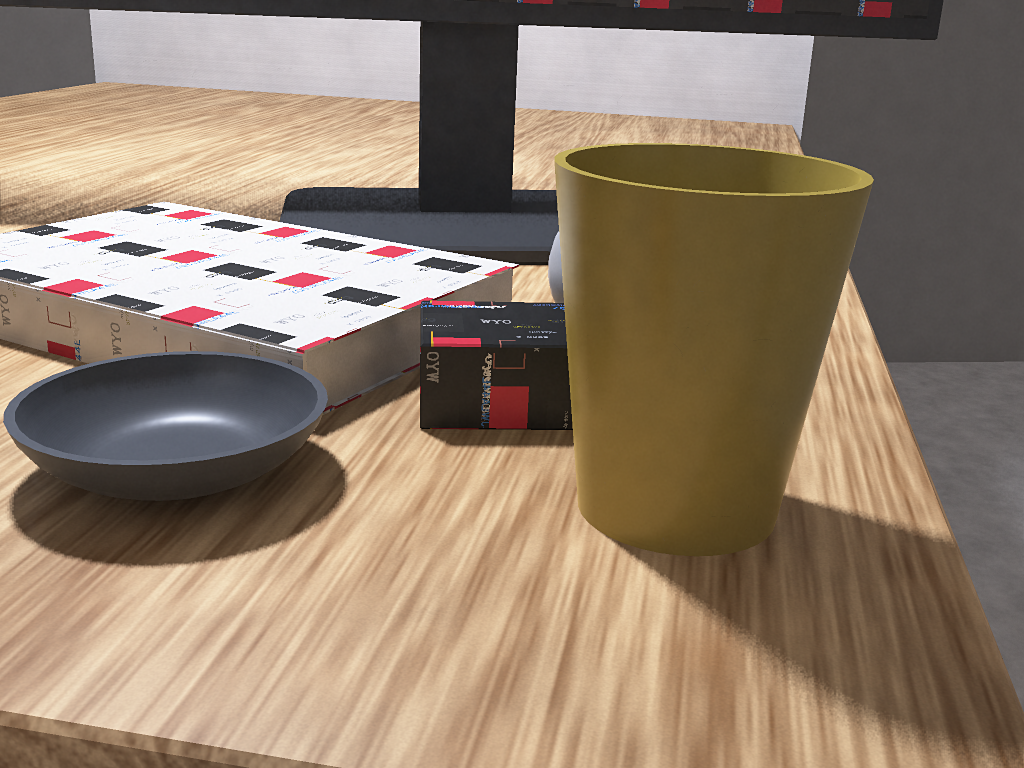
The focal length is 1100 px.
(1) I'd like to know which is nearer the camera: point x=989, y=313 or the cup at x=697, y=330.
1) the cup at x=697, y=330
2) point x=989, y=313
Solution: 1
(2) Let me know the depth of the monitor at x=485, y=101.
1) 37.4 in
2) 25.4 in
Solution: 2
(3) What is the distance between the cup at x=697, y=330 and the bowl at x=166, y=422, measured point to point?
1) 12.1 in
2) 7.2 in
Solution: 2
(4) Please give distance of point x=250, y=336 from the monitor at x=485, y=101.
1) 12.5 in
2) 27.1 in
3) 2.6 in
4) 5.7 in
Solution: 1
